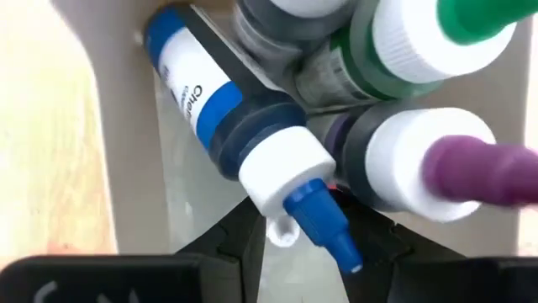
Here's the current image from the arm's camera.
**From the camera's angle, does the blue nozzle at pixel <318, 214> head right if it's pushed away from the purple nozzle at pixel <437, 163>?**
No.

**If the column index for the green nozzle at pixel <476, 15> were accidentally copied from the blue nozzle at pixel <318, 214>, would it be too large or too small, with columns numbered left to right?**
Too small.

**If the robot was trying to centre the green nozzle at pixel <476, 15>, did its aim overshoot to the left?**
Yes.

**Should a centred tool travel away from or towards the right side of the frame to grab the purple nozzle at pixel <437, 163>?**
Towards.

